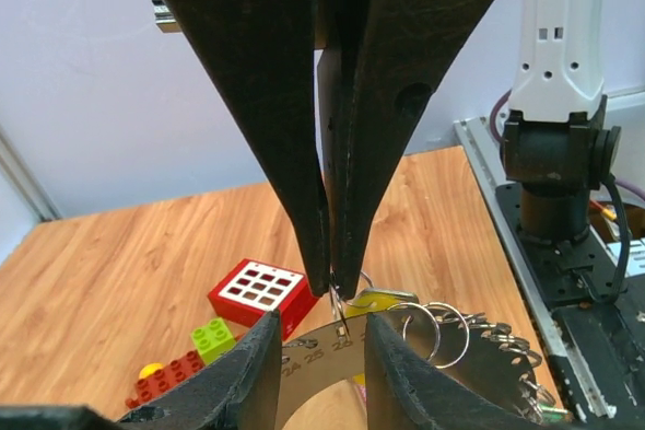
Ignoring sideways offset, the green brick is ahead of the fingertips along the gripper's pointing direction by 13.3 centimetres.
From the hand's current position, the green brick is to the left.
